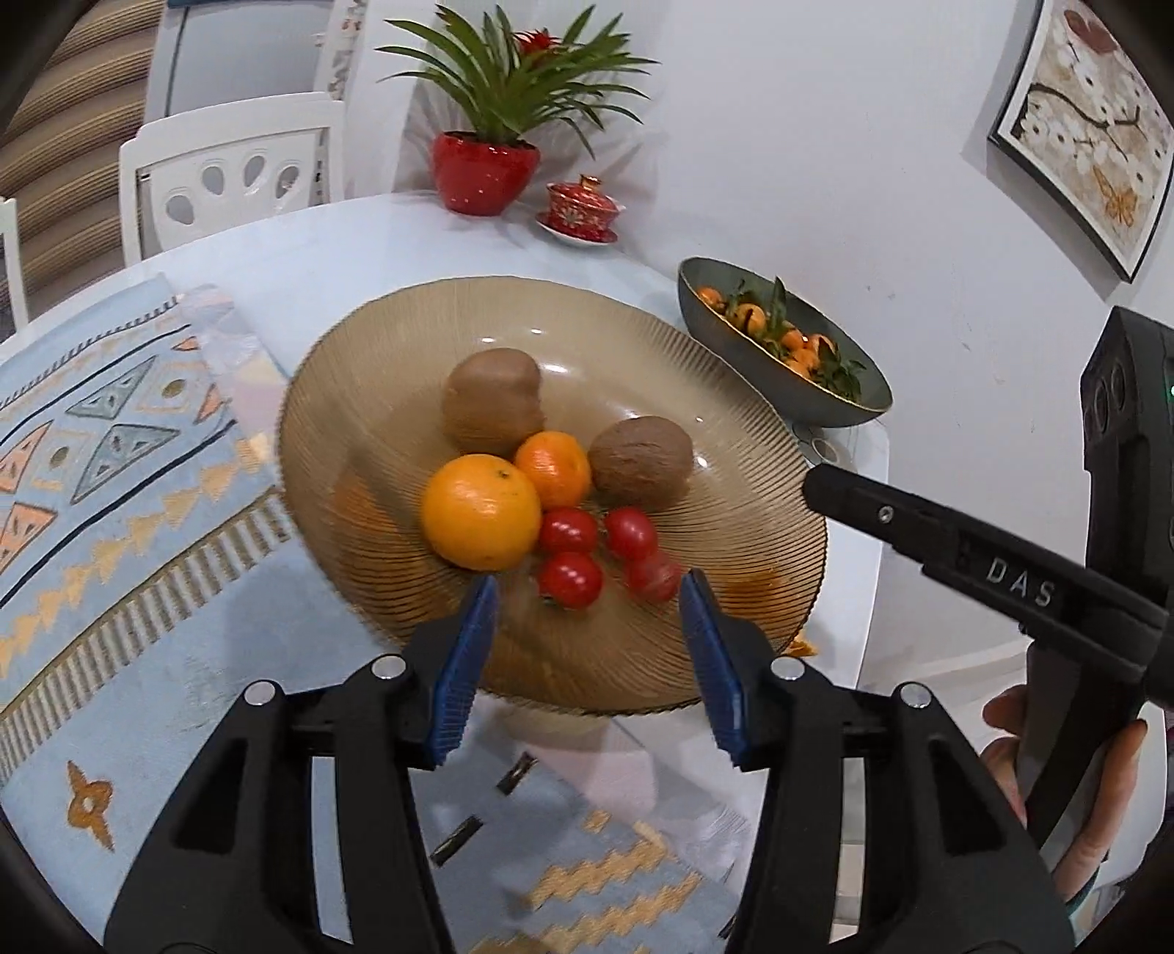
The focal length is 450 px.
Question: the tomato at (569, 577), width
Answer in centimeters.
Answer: 3.0 centimeters

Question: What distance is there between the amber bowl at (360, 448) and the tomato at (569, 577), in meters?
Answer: 0.125 meters

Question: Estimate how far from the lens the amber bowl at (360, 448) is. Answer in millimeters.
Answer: 215 millimeters

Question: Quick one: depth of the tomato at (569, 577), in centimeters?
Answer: 20.1 centimeters

